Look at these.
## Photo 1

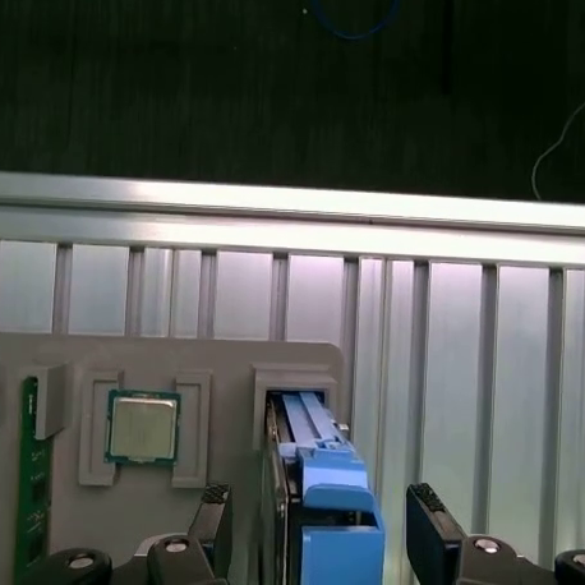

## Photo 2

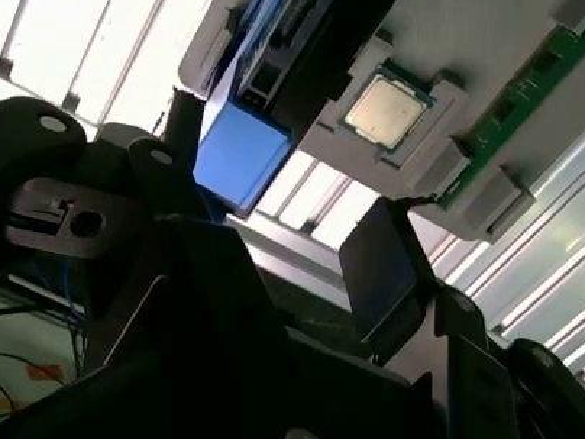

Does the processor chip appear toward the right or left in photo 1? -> Left
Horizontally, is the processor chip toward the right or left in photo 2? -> Right
